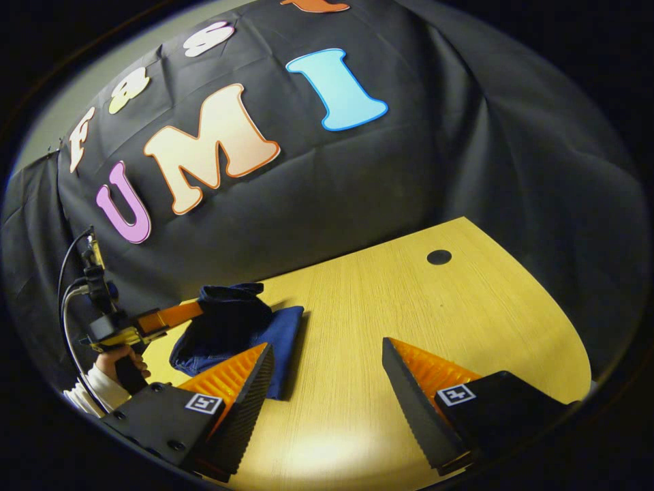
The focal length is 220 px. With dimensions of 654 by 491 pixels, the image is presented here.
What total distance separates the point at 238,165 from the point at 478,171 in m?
0.629

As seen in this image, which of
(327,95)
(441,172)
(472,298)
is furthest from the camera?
(441,172)

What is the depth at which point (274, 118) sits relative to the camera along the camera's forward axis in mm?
428

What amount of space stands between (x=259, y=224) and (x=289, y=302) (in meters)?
0.238

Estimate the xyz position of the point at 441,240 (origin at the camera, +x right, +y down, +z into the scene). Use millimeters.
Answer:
(270, -15, 467)

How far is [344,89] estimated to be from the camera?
38.9 cm

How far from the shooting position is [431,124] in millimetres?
423

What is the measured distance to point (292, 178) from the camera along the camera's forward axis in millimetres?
491

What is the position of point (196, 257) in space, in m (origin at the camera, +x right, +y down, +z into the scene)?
(-0.403, 0.039, 0.588)

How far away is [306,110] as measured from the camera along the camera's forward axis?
419mm

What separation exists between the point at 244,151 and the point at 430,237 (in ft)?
1.678

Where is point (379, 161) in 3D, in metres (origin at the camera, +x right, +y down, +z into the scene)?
(0.125, -0.226, 0.472)

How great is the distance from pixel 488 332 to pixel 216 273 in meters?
0.701

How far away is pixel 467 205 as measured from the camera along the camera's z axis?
510mm

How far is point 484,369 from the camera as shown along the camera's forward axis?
18.3cm

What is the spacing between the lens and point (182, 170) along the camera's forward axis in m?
0.463

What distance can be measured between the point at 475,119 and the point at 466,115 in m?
0.035

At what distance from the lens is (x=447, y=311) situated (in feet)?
0.991

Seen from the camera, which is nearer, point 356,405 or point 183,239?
point 356,405

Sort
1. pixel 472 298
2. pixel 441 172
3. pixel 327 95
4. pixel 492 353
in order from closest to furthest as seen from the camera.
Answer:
1. pixel 492 353
2. pixel 472 298
3. pixel 327 95
4. pixel 441 172

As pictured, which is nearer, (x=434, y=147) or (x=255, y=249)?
(x=434, y=147)

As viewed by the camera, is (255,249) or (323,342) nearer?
(323,342)

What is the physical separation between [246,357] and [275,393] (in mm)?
217
